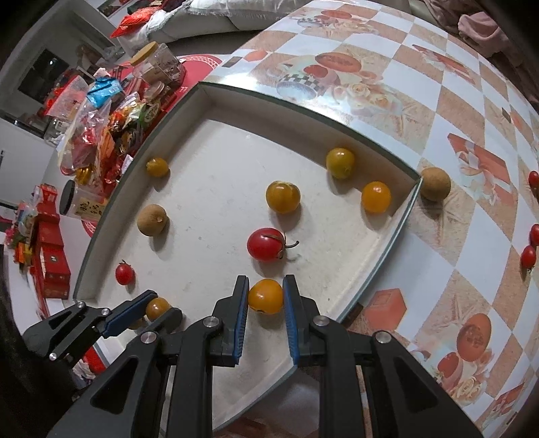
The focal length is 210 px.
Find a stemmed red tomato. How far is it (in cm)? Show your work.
Position in the image: (265, 243)
Opposite edges: (250, 235), (283, 254)
Size in pixels = √((283 - 250)² + (254 - 235)²) = 38 px
True size ≈ 2.4 cm
Depth = focal length · true size / size in pixels = 210 · 2.4 / 38 = 13.3 cm
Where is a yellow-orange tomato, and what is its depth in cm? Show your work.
Position in the image: (283, 196)
Opposite edges: (265, 195), (300, 200)
Size in pixels = √((300 - 265)² + (200 - 195)²) = 35 px
True size ≈ 2.3 cm
Depth = focal length · true size / size in pixels = 210 · 2.3 / 35 = 13.8 cm
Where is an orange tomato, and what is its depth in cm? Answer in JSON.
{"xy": [265, 296], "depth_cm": 11.6}
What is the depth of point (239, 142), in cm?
16.9
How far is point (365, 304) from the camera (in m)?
0.123
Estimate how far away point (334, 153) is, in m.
0.126
